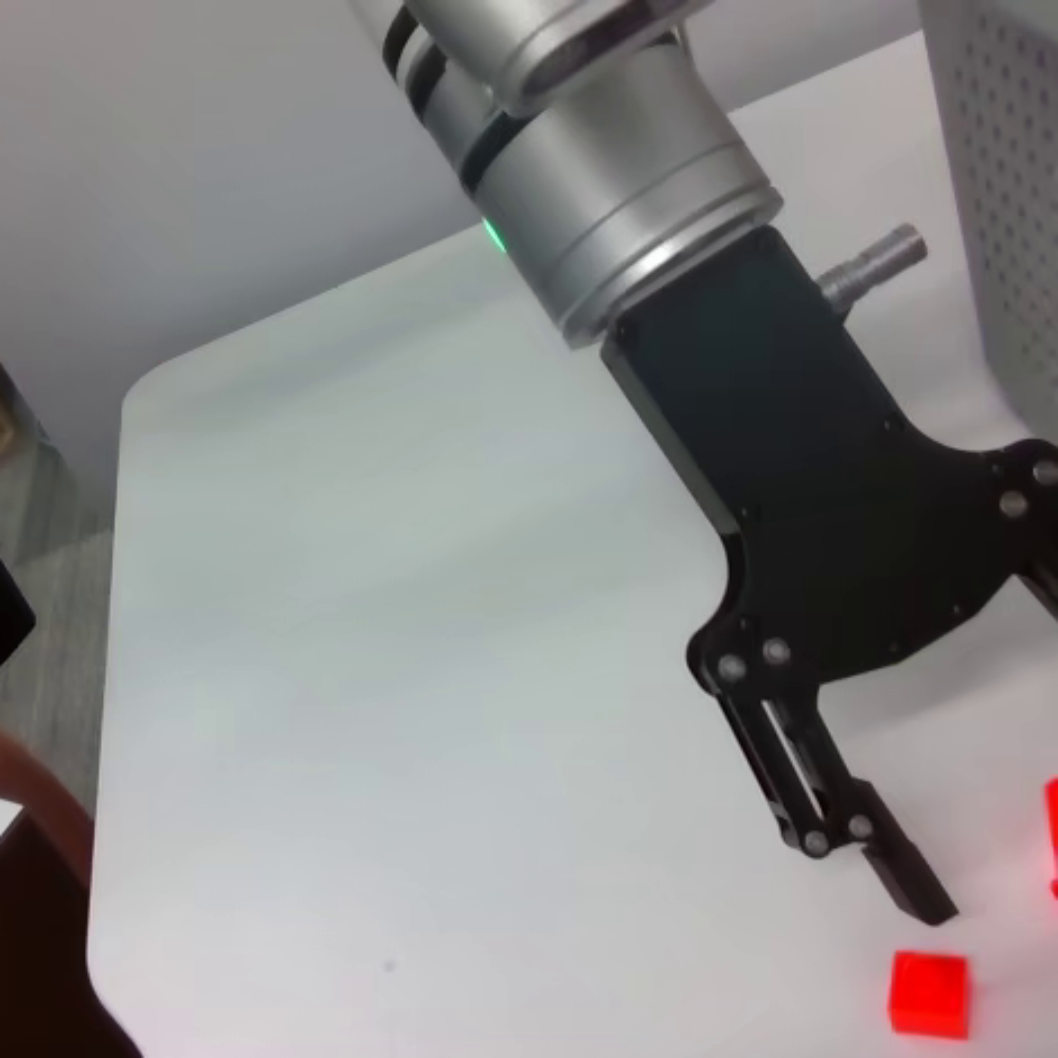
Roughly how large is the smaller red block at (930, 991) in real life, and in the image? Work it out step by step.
Physical size ~ 1.8 cm
Opposite edges: (927, 1035), (934, 952)
Apparent size = sqrt((934 - 927)**2 + (1035 - 952)**2) = 83 px
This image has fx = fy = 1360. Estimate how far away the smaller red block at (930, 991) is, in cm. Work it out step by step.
Distance from the camera = focal length * physical size / apparent size = 1360 * 1.8 / 83 = 29.5 cm
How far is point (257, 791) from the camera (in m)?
0.45
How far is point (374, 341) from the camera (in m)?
0.65
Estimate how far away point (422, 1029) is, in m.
0.35
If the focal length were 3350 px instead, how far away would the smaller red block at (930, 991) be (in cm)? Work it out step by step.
Distance from the camera = focal length * physical size / apparent size = 3350 * 1.8 / 83 = 72.7 cm
